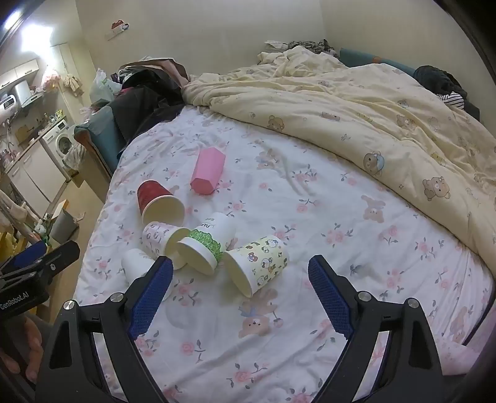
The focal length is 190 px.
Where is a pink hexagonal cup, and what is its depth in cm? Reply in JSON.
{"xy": [209, 167], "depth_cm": 39.5}
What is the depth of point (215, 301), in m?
0.252
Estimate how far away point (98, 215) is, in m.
1.191
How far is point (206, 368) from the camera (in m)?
0.175
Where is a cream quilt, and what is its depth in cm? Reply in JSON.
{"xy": [371, 115], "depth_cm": 41.1}
